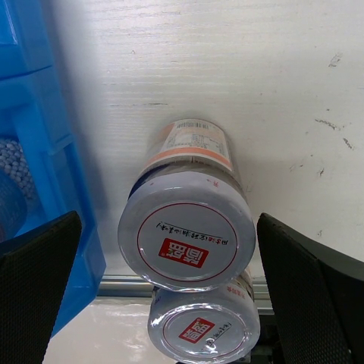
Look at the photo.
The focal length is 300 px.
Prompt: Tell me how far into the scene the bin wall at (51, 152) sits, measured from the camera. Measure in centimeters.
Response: 15.8

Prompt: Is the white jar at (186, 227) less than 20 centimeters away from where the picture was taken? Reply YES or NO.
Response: YES

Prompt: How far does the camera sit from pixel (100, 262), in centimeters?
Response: 22.7

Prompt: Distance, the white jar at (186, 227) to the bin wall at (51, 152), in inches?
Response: 3.4

